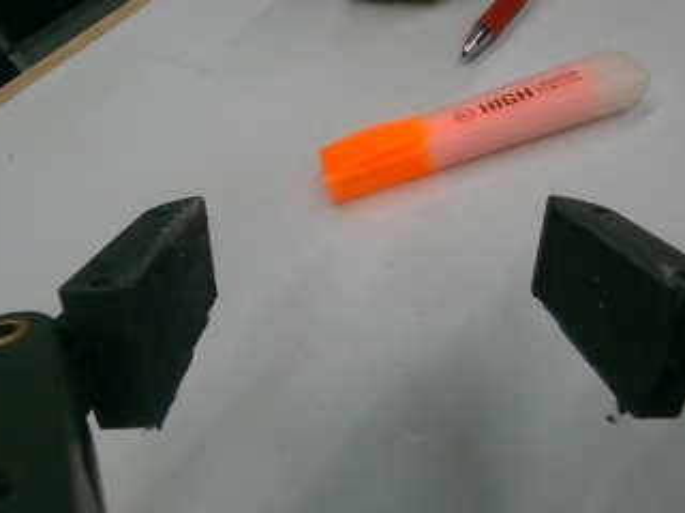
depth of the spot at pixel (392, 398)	131 mm
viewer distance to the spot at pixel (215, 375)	151 mm
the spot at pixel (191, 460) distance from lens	136 mm
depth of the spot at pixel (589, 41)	197 mm
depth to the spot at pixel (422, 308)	144 mm
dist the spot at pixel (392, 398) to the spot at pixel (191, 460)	62 mm
